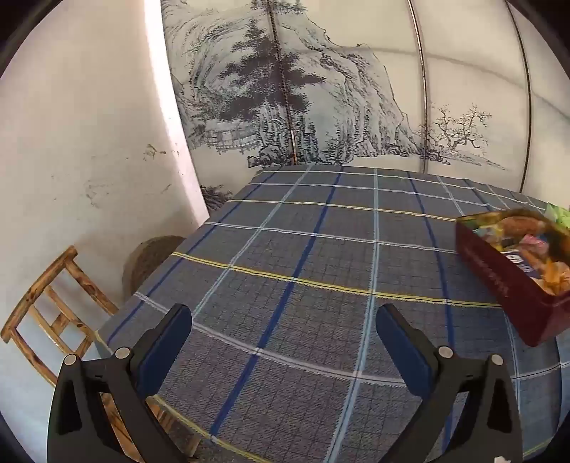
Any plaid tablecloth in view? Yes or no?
Yes
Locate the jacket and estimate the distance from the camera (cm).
I don't see any jacket in this image.
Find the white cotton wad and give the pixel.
I don't see a white cotton wad.
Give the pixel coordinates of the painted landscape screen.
column 321, row 89
